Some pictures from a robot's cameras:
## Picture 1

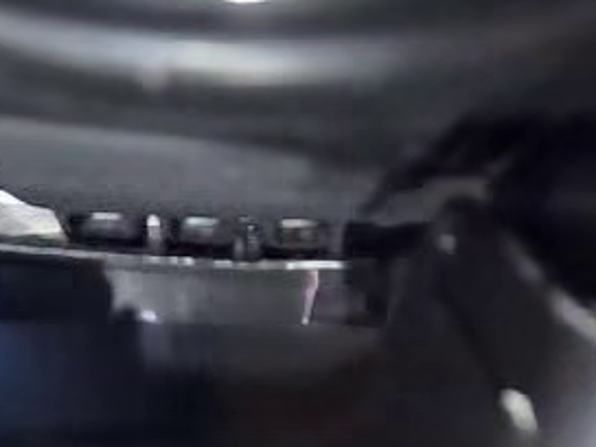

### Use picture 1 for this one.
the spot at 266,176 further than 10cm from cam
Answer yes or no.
no

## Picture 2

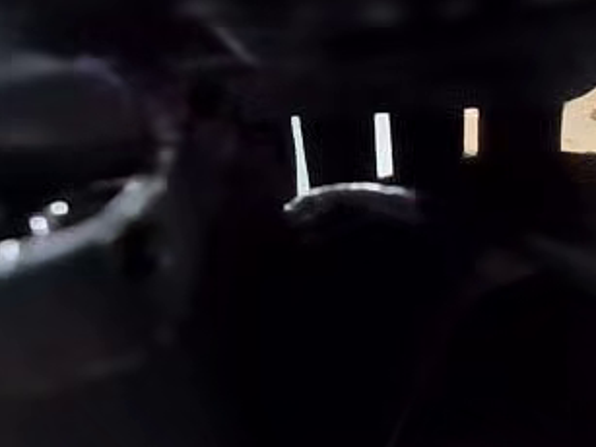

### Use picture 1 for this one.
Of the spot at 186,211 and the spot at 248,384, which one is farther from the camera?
the spot at 248,384

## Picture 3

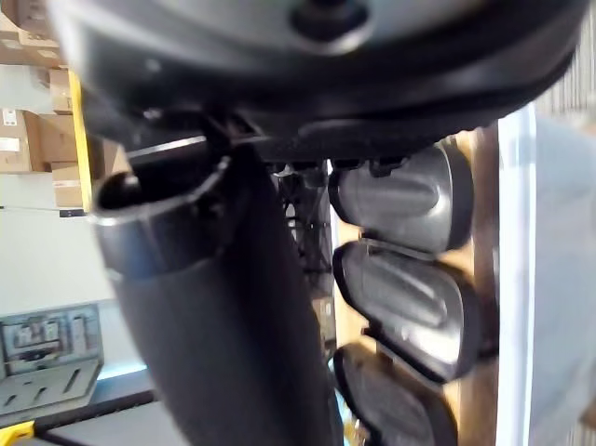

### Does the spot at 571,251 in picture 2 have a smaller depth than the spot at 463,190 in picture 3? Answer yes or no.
yes

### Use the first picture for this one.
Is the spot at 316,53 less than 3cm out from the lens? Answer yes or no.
no

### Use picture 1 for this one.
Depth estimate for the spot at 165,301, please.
9.9cm

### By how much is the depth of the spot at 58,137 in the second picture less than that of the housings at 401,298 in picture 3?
31.0cm

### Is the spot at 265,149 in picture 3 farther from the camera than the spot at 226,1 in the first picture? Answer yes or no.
yes

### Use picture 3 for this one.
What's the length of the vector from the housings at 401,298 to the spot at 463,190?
16.1cm

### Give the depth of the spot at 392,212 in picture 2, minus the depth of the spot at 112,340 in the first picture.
-2.8cm

